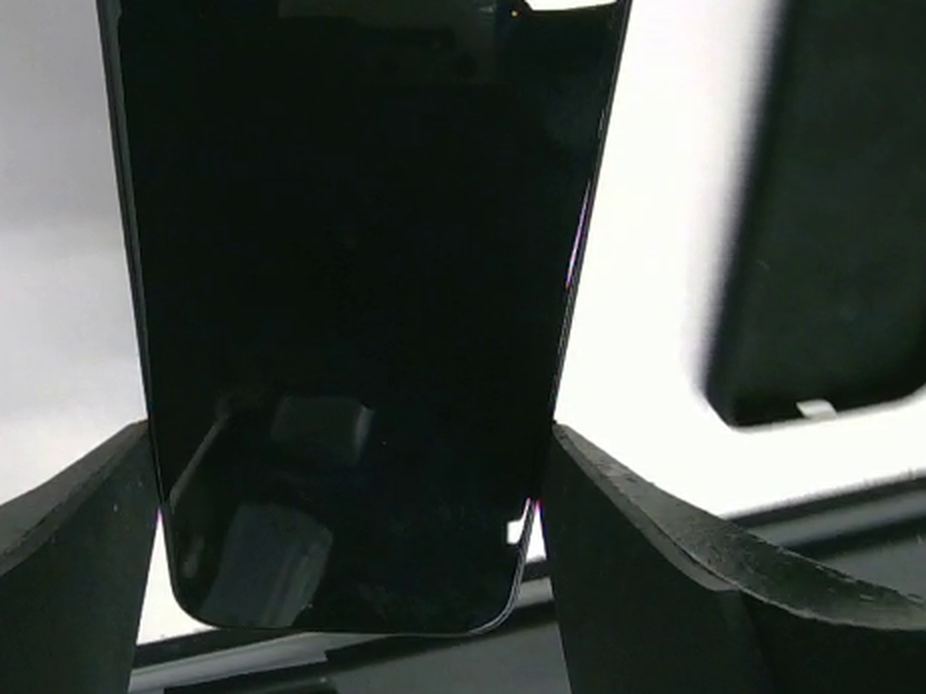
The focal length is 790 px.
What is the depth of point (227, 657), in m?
0.29
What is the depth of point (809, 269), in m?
0.23
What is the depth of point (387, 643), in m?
0.30
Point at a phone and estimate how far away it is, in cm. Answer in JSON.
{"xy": [359, 129], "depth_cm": 10.8}
